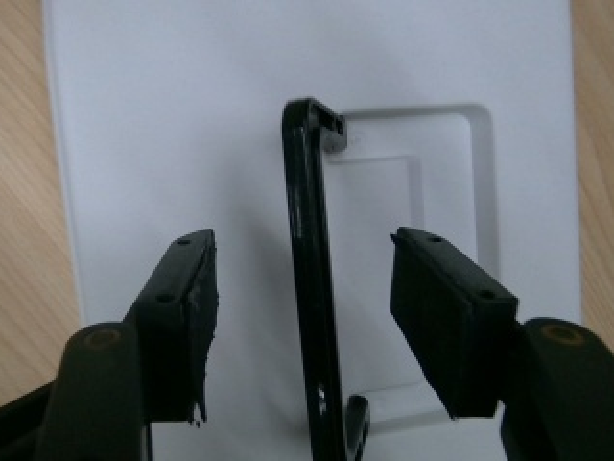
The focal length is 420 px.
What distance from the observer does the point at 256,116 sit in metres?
0.151

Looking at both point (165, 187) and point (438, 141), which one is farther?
point (438, 141)

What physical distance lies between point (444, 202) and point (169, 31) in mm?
121

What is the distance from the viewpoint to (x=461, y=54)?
0.542ft

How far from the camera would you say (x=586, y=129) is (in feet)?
0.609

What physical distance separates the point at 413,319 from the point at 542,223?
11.3cm

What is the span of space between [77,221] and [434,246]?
0.119 m

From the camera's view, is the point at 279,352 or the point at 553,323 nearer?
the point at 553,323

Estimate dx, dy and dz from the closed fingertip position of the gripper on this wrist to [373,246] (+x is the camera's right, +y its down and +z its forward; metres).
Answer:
(0.026, 0.000, 0.050)

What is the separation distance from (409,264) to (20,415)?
0.256 feet

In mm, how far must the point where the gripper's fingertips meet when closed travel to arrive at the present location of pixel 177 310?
49

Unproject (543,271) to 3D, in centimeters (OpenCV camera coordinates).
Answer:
(9.7, 1.7, 18.0)

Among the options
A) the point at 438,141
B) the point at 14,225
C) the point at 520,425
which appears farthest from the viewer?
the point at 438,141

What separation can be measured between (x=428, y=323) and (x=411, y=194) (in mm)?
87

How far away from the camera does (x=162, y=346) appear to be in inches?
2.74

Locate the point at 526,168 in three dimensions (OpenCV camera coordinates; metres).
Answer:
(0.087, -0.025, 0.175)

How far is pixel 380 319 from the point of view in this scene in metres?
0.165

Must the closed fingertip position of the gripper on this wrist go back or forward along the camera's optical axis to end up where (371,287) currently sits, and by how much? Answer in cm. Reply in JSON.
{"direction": "forward", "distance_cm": 5.1}

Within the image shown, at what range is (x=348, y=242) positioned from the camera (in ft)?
0.526

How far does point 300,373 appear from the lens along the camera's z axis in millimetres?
164

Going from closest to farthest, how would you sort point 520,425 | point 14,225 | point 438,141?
point 520,425 → point 14,225 → point 438,141

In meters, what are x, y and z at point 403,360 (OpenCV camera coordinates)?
(0.038, 0.051, 0.167)

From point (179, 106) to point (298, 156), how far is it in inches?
2.81

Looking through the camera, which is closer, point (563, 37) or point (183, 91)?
point (183, 91)

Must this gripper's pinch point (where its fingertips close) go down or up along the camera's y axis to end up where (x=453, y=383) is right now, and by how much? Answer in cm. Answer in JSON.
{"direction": "down", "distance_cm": 2.1}

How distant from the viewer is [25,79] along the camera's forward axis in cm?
13.7

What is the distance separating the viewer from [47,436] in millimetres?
46
